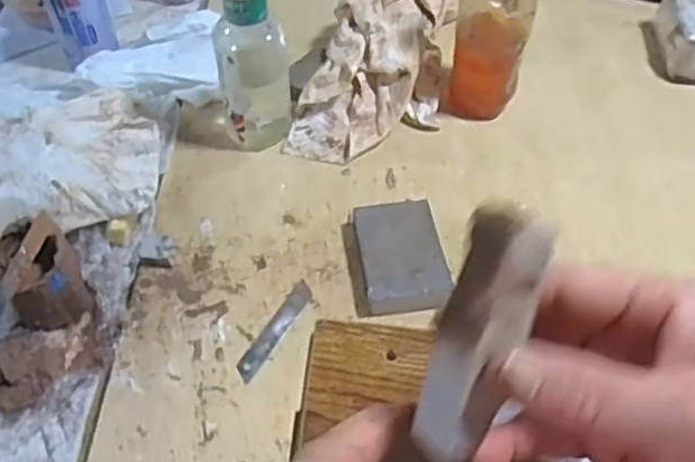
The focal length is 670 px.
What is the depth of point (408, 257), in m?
0.57
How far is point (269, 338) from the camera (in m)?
0.55
